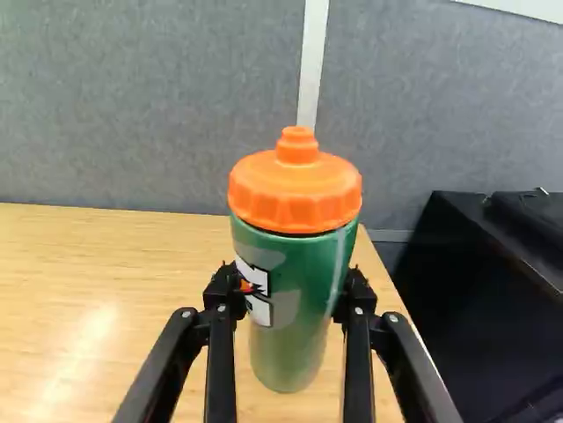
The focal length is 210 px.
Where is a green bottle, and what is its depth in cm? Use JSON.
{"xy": [294, 193], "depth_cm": 8.6}
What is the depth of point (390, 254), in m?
0.675
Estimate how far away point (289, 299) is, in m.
0.111
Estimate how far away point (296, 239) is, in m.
0.091
